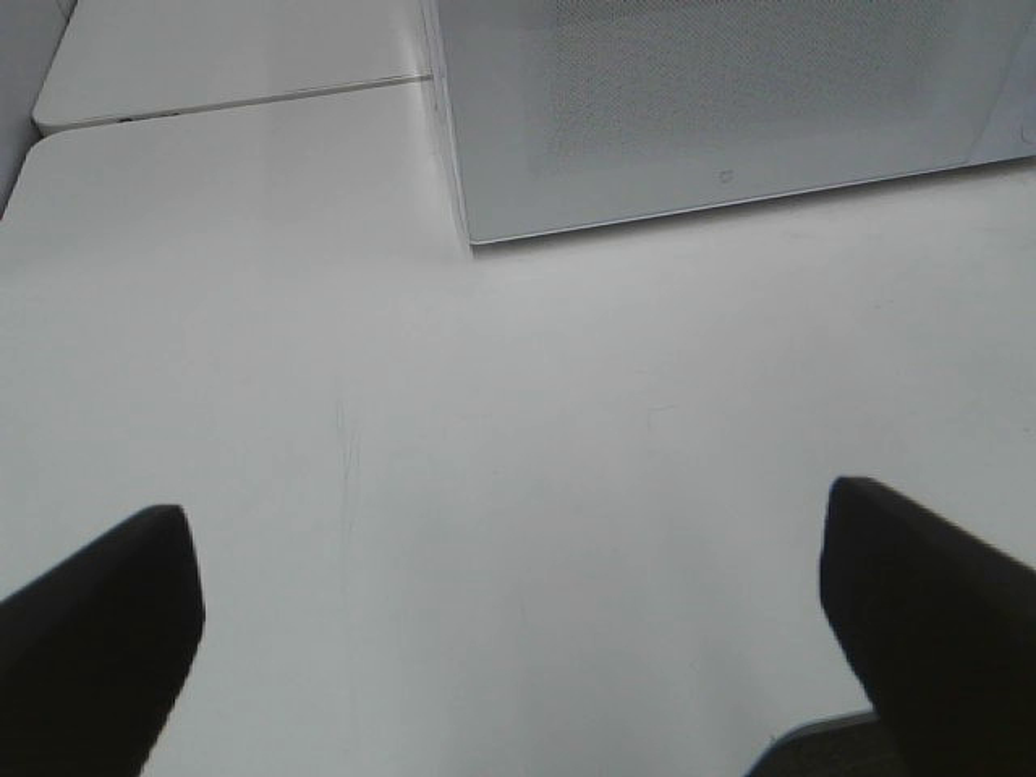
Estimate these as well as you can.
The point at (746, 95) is 9.2cm above the table.
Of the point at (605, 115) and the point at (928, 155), the point at (605, 115) is higher.
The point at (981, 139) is 3.2cm above the table.
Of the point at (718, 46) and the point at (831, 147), the point at (718, 46) is higher.
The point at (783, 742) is 0.0cm above the table.
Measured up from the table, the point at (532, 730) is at 0.0cm.
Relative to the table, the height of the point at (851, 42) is 11.5cm.
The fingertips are 24.6cm off the table.
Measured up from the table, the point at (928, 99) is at 6.9cm.
